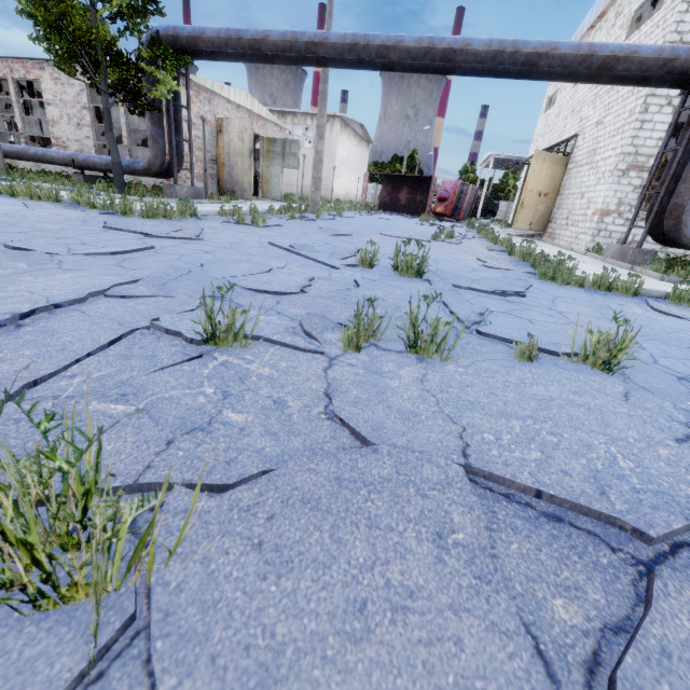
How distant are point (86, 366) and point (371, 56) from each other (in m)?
12.3

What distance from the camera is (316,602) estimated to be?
871 mm

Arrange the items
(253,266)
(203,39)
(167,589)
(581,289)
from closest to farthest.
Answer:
(167,589), (253,266), (581,289), (203,39)

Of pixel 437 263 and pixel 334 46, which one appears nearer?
pixel 437 263

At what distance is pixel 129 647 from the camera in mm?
780

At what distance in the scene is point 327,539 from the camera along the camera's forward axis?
1.01 m

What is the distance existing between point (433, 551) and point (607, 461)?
0.96 metres

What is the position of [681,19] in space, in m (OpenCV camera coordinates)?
(11.02, -10.64, 11.29)

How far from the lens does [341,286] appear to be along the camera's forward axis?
395 centimetres

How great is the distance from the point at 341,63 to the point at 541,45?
5862 mm

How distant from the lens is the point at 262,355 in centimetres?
219

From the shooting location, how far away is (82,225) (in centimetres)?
580

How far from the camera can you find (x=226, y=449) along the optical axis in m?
1.33

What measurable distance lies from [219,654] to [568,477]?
1.31 metres

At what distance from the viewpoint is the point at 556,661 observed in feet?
2.80

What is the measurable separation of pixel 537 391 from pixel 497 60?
11374 millimetres

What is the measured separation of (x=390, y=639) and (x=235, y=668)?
36 cm

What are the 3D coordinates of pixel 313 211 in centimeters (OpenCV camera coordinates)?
(-150, -630, 1631)

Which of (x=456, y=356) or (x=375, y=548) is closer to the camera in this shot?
(x=375, y=548)

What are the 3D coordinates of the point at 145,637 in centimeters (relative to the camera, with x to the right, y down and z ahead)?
(-46, 68, 80)

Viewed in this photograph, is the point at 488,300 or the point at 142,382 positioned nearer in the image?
the point at 142,382

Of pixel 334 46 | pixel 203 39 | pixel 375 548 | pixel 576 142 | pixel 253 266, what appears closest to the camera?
pixel 375 548

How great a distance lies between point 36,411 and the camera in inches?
55.4
